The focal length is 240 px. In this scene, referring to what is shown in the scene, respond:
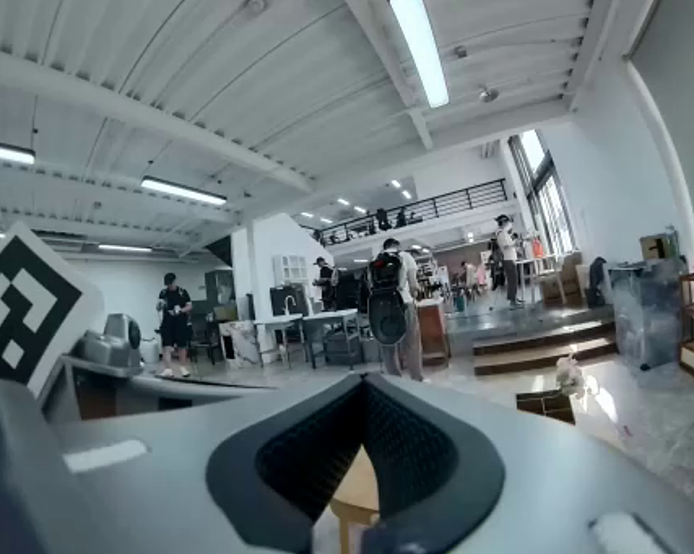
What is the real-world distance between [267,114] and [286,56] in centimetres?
69.1

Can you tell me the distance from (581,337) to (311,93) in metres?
3.448

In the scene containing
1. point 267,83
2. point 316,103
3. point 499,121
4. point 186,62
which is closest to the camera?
point 186,62

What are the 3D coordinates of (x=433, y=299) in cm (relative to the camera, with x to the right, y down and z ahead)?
(98.2, 27.1, 269.8)

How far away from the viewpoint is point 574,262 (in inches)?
106.53

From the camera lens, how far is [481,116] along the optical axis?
7.483 feet

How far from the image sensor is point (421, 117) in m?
2.117

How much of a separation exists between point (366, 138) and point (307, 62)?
4.213ft

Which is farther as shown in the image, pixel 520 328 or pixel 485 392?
pixel 520 328

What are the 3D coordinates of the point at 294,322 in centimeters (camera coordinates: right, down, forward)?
(-82.6, 72.7, 385.8)

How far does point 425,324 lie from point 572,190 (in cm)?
284.1

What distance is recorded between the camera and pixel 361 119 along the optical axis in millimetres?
2236

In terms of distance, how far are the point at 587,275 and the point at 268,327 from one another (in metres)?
4.726

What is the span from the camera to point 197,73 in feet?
4.363

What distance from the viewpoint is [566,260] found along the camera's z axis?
277.5cm

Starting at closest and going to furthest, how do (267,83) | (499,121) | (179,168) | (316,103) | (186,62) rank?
(186,62) < (267,83) < (316,103) < (499,121) < (179,168)

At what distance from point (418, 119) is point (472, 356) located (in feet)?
8.860

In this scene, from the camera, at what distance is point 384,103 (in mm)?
2013

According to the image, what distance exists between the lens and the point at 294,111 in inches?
78.40

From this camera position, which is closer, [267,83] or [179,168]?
[267,83]

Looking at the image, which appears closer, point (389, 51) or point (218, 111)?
point (389, 51)

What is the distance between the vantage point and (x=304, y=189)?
3373 mm

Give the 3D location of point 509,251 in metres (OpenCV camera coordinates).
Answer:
(2.491, -0.364, 3.278)
